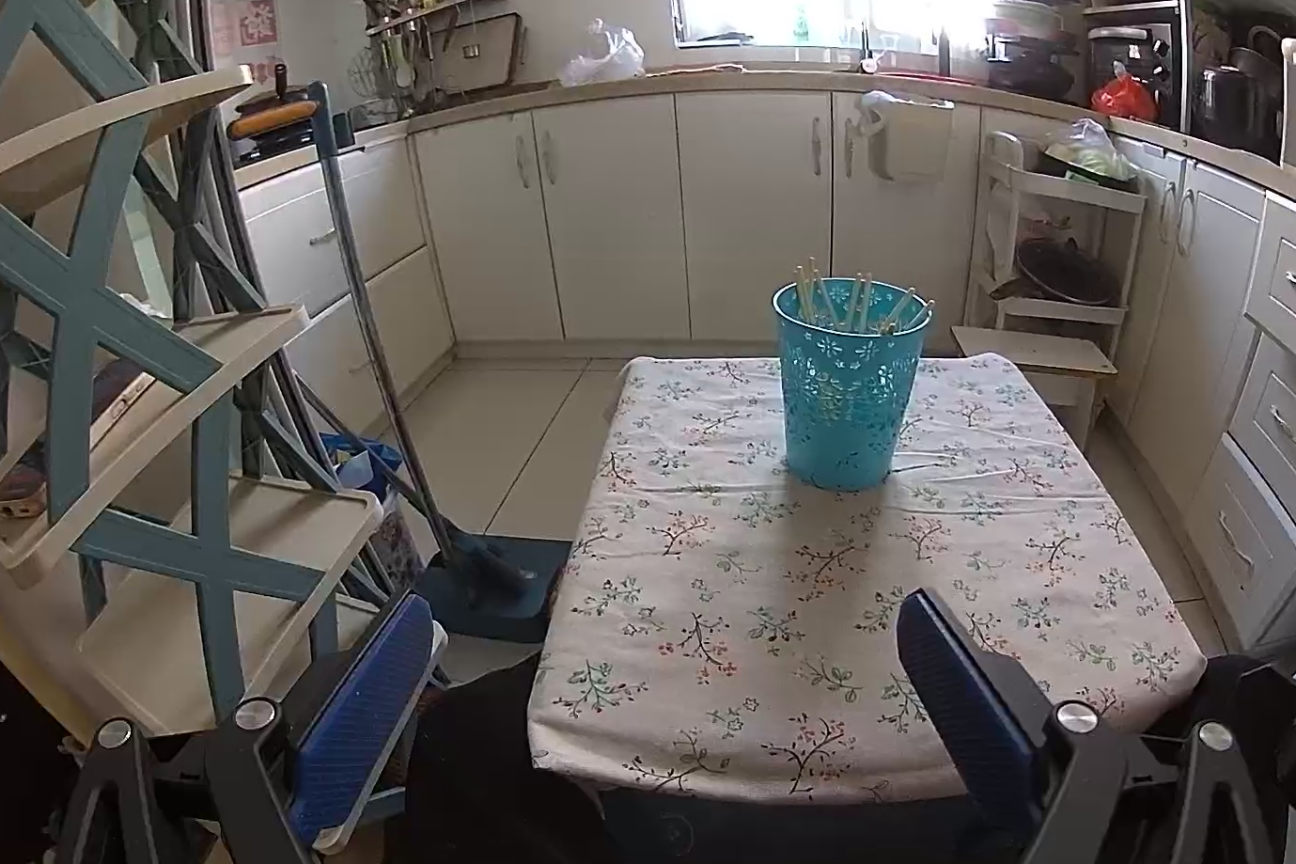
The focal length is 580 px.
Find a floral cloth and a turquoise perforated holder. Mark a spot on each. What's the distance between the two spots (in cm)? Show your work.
Floral cloth: pixel (855, 600), depth ≈ 39.8 cm
Turquoise perforated holder: pixel (845, 387), depth ≈ 43.7 cm
Gap across the image ≈ 15.9 cm
Depth gap = 43.7 − 39.8 = 3.9 cm
Distance = √(gap across the image² + depth gap²) = √(15.9² + 3.9²) = 16.4 cm
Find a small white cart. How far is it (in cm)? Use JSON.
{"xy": [1067, 310], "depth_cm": 105.5}
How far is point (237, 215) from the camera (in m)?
0.414
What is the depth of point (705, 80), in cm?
118.2
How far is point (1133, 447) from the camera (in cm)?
102.6
